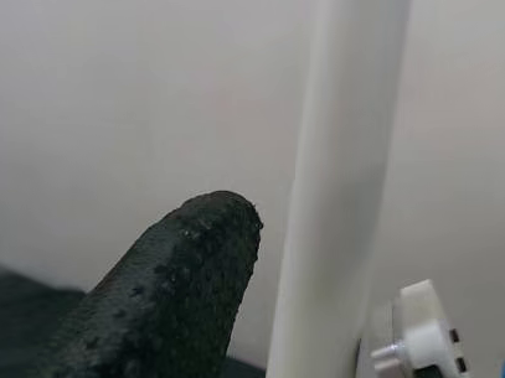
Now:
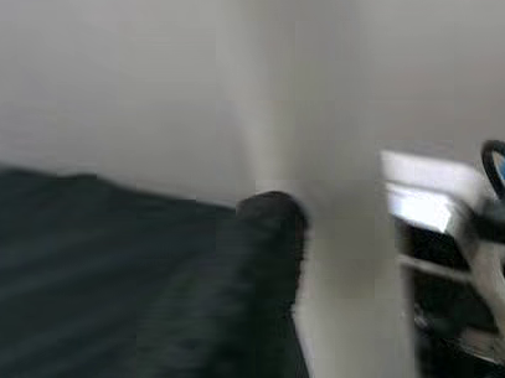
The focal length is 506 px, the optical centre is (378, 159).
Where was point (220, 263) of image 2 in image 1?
on the gripper
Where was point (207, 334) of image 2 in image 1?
on the gripper
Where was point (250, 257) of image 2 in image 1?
on the gripper
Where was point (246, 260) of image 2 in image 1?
on the gripper
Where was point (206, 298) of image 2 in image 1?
on the gripper
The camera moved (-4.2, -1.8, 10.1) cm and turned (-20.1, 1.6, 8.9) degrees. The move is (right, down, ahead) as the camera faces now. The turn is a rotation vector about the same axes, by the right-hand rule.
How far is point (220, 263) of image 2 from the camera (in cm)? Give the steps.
Match in image 1: it moves with the camera, so can't triangulate
Depth ≈ 6.9 cm
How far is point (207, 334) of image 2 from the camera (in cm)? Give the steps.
Match in image 1: it moves with the camera, so can't triangulate
Depth ≈ 6.0 cm
